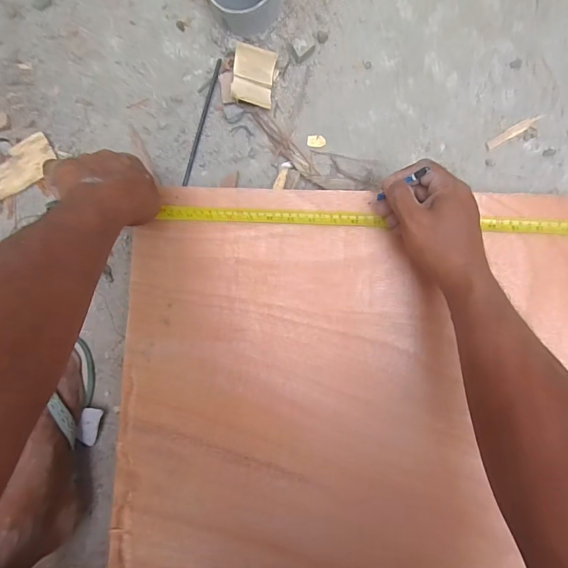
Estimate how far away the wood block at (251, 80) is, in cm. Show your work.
Edges: (256, 46), (250, 104)
True size ≈ 7.5 cm
Size in the image = √((256 - 250)² + (104 - 46)²) = 58 px
Focal length ≈ 390 px
Distance = focal length · true size / size in the image = 390 · 7.5 / 58 = 50.4 cm
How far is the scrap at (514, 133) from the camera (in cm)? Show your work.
Edges: (486, 146), (543, 115)
True size ≈ 8.2 cm
Size in the image = √((543 - 486)² + (146 - 115)²) = 65 px
Distance = focal length · true size / size in the image = 390 · 8.2 / 65 = 49.2 cm
